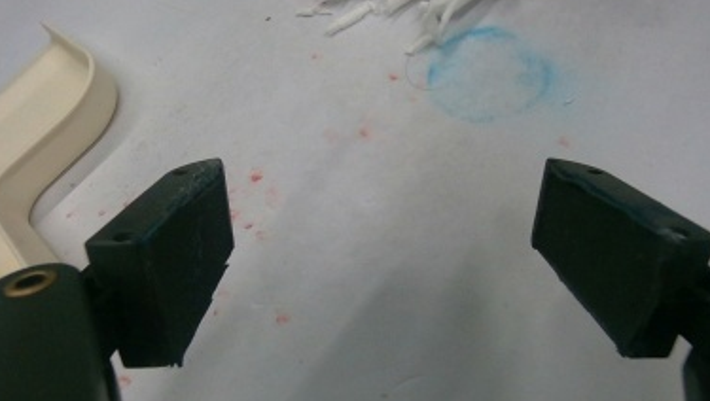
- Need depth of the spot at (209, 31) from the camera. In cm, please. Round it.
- about 22 cm
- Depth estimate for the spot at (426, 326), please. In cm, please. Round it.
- about 12 cm
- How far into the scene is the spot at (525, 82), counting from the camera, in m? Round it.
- about 0.15 m
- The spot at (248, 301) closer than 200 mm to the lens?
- yep
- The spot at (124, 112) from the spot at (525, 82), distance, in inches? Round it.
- about 7 in
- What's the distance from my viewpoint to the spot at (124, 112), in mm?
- about 205 mm
